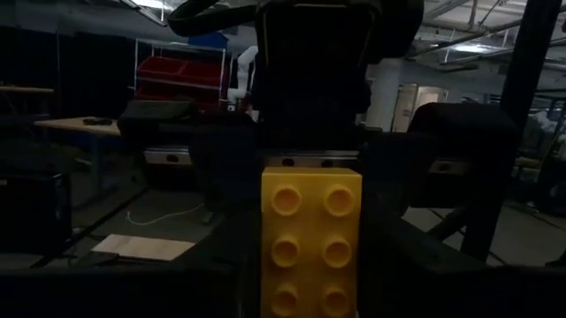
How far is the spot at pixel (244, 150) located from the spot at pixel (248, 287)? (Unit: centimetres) approximately 6.6 cm
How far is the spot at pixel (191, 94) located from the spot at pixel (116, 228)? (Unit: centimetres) approximately 173.0 cm
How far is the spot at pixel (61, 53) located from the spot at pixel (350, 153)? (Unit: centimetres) approximately 419.7 cm
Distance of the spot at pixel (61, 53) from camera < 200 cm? no
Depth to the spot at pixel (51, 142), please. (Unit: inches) approximately 123.4 in
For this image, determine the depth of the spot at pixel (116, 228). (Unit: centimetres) approximately 226.1 cm
